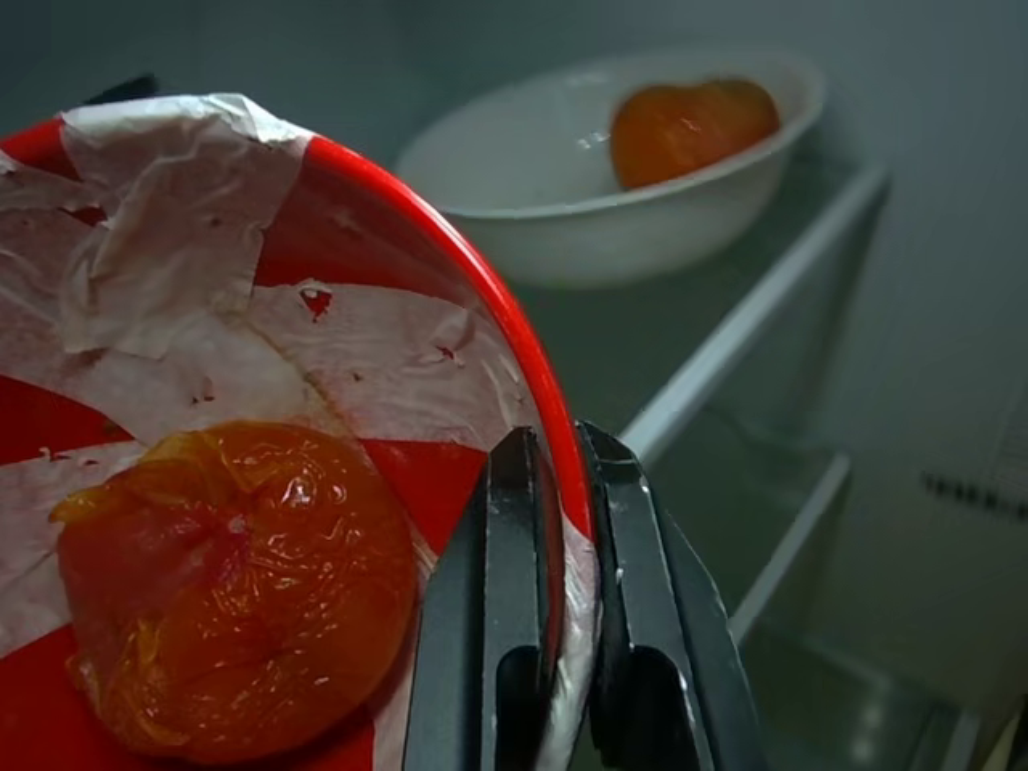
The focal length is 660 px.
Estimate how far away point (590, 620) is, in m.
0.073
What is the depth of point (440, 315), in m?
0.115
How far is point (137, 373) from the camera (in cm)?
13.1
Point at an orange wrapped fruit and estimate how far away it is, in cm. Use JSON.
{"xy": [232, 603], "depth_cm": 11.4}
